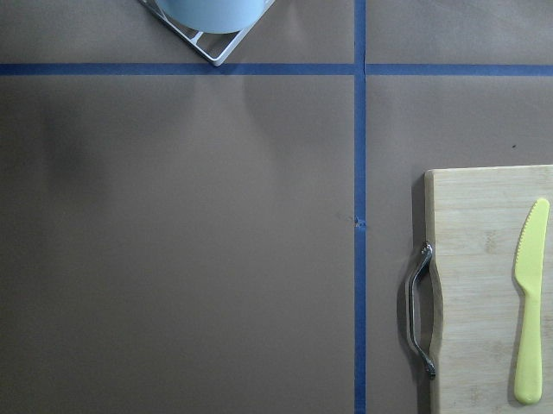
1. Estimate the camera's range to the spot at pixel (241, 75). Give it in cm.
34.0 cm
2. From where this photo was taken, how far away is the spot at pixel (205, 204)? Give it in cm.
33.9 cm
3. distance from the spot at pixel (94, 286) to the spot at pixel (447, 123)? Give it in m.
0.330 m
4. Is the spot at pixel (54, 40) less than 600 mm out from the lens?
yes
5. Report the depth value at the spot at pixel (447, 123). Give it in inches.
13.7 in
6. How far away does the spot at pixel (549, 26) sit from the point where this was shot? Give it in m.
0.350 m
